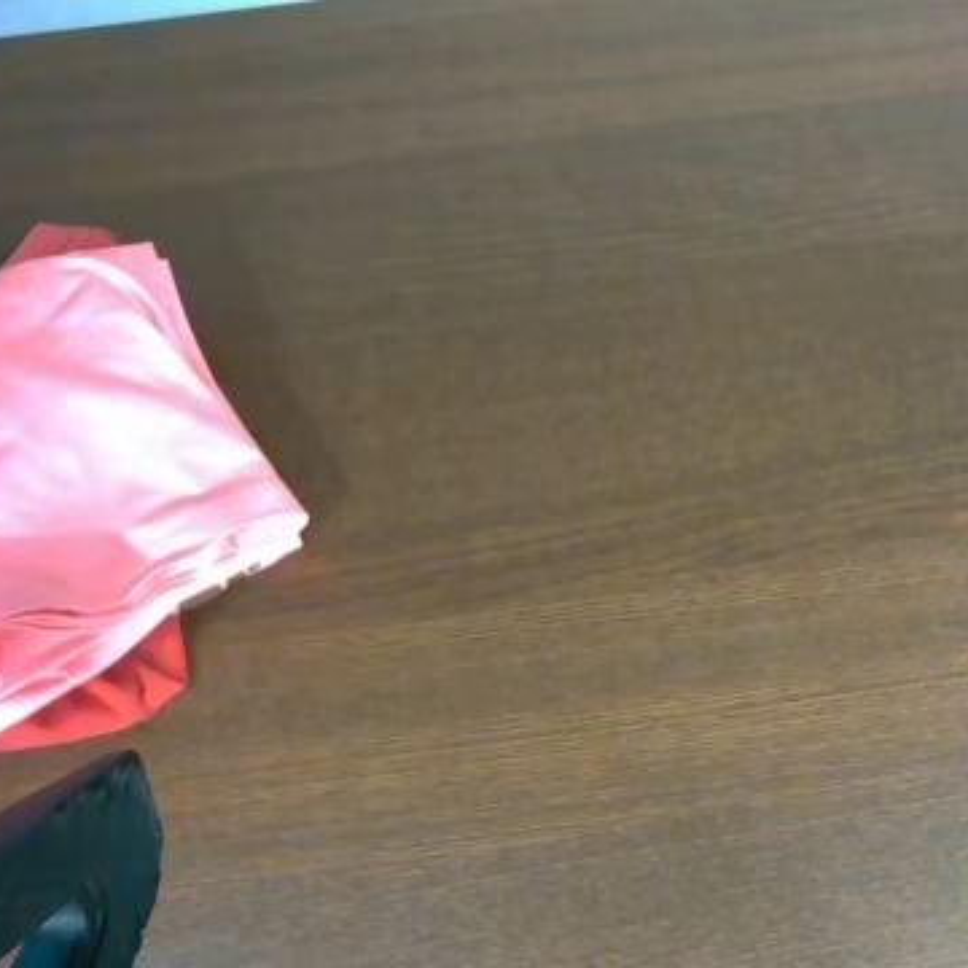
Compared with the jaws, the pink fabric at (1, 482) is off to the left.
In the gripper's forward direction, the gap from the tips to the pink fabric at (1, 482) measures 22 cm.
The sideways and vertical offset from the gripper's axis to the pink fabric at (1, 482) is 22 cm left and 7 cm down.
